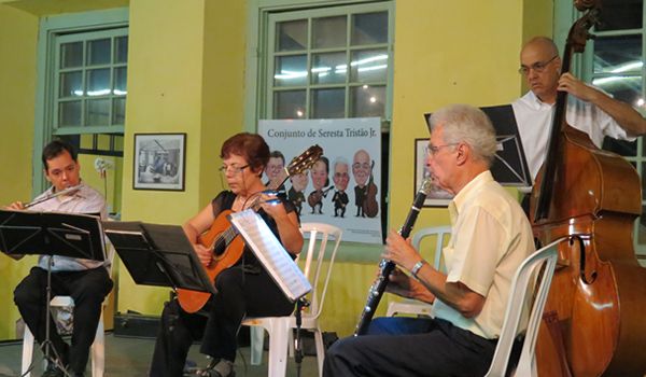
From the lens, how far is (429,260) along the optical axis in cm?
387

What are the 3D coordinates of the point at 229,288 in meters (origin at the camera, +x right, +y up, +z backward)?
(-0.37, -0.40, -2.74)

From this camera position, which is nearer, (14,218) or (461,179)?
(461,179)

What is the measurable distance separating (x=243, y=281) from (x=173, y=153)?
200 centimetres

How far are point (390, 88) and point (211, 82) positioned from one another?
1.19 metres

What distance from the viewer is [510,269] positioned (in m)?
1.89

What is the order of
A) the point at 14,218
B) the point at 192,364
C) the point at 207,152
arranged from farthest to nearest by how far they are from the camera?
the point at 207,152
the point at 192,364
the point at 14,218

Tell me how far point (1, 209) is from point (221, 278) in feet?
3.34

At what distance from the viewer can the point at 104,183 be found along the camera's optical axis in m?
6.06

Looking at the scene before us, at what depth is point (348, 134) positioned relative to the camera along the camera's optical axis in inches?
171

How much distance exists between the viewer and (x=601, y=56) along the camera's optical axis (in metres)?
3.90

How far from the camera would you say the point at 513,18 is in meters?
3.72

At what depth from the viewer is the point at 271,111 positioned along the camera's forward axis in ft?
15.5

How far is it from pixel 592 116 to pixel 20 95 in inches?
172

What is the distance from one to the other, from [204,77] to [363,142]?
44.6 inches

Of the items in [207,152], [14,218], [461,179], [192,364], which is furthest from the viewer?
[207,152]

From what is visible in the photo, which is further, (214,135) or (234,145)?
(214,135)

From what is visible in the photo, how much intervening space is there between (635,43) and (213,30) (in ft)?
8.45

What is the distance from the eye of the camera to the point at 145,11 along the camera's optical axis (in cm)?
471

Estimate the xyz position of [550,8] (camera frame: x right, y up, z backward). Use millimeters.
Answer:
(1306, 1034, -3967)

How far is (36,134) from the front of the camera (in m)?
5.55

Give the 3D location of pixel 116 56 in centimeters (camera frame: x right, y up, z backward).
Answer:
(-158, 101, -529)
